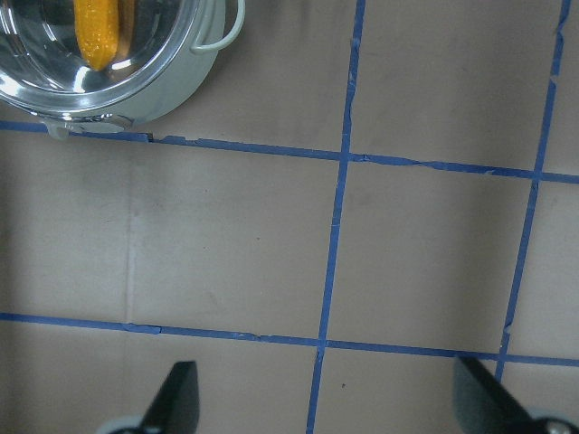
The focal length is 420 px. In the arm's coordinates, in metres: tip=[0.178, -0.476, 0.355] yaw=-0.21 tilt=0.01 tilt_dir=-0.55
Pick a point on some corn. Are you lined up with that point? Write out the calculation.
Corn: pixel (95, 15)
Spot straight below the gripper: (299, 236)
Error right in the image ≈ -0.193 m
Error up in the image ≈ 0.229 m
Image right, in the arm's axes = (cos(yaw), sin(yaw)) = (cos(-0.21), sin(-0.21)) = (0.978, -0.208)
Image up, in the arm's axes = (-sin(yaw), cos(yaw)) = (0.208, 0.978)
Move = error right × image right + error up × image up = -0.193 × (0.978, -0.208) + 0.229 × (0.208, 0.978) = (-0.141, 0.264) m
New position = tip + move = (0.178, -0.476) + (-0.141, 0.264) = (0.037, -0.212) m
Length of the move = √((-0.141)² + 0.264²) = 0.299 m
Lined up (within 0.02 m)? 0.299 ≥ 0.02, so no
